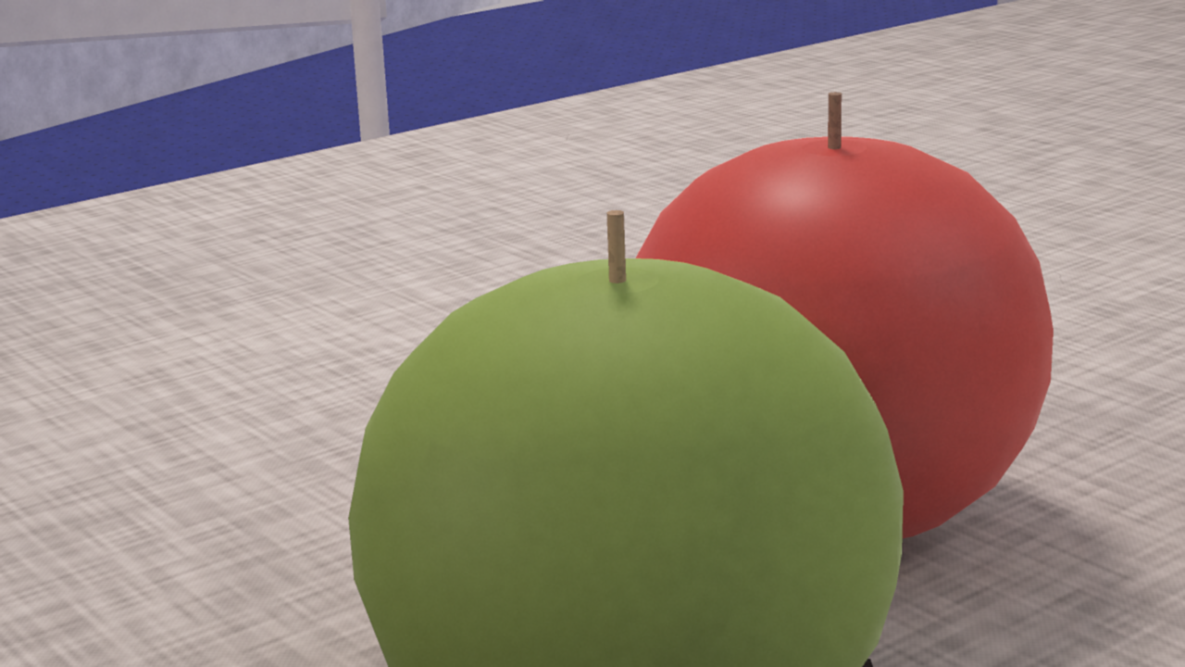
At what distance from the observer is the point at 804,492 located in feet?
0.82

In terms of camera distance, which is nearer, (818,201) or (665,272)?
(665,272)

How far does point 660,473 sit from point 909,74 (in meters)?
0.52

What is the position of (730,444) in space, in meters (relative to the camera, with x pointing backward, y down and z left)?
(-0.246, 0.015, -0.018)

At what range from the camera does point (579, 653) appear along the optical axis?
244 millimetres

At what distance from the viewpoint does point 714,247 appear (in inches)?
12.99

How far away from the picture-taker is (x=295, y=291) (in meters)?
0.51

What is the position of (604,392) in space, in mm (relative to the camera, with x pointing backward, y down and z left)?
(-247, 8, -2)

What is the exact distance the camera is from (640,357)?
0.25m

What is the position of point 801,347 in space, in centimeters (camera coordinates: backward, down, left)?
(-26.2, 0.2, -2.9)

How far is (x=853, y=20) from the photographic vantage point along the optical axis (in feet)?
17.17

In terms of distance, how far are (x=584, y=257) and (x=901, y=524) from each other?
26.7 cm

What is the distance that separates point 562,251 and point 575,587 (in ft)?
0.99

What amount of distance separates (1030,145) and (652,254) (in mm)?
320

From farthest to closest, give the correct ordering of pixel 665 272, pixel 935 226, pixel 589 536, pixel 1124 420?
pixel 1124 420, pixel 935 226, pixel 665 272, pixel 589 536

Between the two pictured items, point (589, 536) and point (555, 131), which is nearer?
point (589, 536)

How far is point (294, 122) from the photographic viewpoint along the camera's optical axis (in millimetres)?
4345

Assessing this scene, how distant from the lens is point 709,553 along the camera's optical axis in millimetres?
242

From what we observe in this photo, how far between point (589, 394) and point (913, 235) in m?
0.10

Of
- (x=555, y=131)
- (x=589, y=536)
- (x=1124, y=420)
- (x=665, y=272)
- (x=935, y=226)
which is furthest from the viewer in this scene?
(x=555, y=131)

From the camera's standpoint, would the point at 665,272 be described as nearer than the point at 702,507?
No

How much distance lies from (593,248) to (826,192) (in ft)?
0.71

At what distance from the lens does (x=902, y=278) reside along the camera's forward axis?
0.32 m
